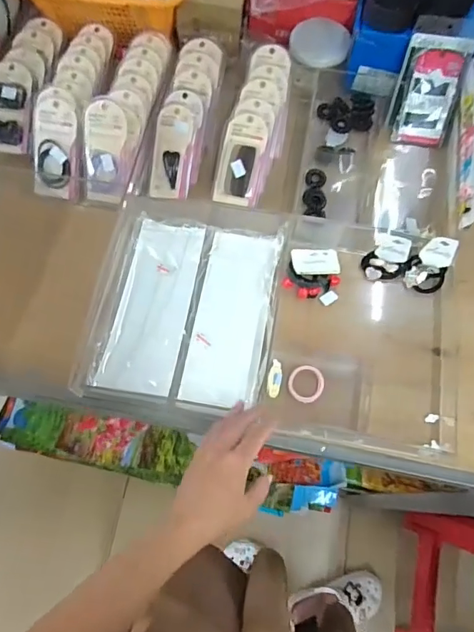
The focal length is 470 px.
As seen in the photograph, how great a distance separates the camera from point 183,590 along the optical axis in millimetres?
516

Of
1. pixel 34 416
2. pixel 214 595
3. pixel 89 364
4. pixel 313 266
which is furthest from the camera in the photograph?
pixel 34 416

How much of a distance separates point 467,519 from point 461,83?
843 mm

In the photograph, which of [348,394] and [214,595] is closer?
[214,595]

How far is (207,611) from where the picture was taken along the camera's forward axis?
0.465 m

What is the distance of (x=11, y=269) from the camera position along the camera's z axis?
70.2 cm

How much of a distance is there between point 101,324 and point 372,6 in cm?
62.5

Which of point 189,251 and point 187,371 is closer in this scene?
point 187,371

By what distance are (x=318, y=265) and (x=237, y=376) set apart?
20.3 centimetres

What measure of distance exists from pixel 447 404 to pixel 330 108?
50.7cm

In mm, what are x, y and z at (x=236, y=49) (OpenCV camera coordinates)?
(-1, -455, 800)

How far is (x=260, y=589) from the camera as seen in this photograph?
0.576 meters

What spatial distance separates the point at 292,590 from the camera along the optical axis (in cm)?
121.8

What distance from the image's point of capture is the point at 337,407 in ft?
2.009

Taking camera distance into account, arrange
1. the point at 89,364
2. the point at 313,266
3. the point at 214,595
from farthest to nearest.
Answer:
the point at 313,266 → the point at 89,364 → the point at 214,595

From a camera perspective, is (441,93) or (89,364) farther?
(441,93)

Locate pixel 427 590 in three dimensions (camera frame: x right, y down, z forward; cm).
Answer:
(42.6, 61.2, 104.5)

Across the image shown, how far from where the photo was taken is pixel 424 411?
612mm

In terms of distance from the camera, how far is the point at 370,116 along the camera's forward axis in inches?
30.32

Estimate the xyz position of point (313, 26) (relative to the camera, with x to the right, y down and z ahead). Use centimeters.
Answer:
(12.5, -47.4, 76.7)

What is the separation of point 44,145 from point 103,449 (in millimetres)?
685

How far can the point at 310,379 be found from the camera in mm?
625

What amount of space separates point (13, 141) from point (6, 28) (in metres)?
0.217
